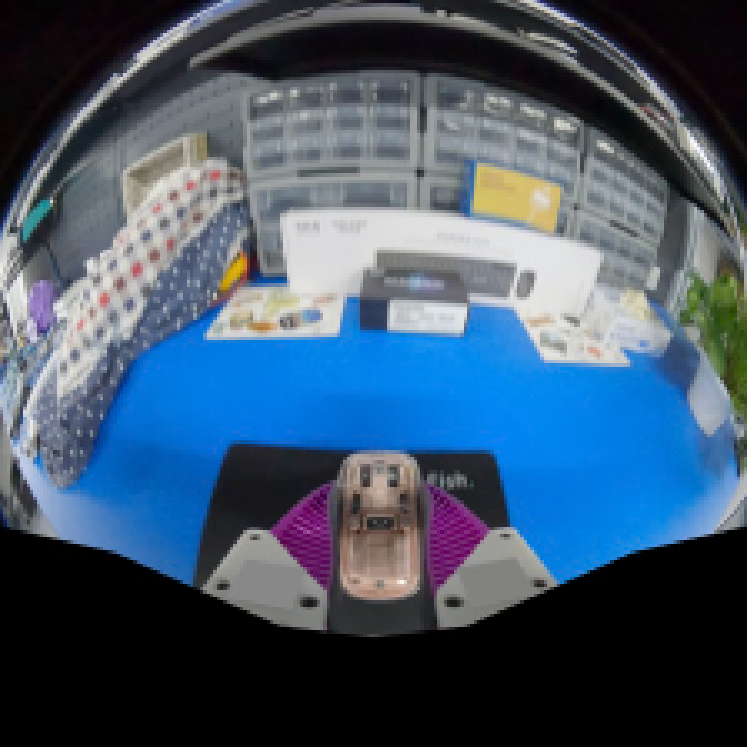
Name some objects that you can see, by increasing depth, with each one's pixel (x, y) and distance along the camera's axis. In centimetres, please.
black mouse pad: [255, 485]; 23.0 cm
yellow box: [491, 191]; 32.5 cm
small black box: [395, 301]; 36.3 cm
clear plastic drawer cabinet: [271, 198]; 40.8 cm
white keyboard box: [325, 251]; 41.3 cm

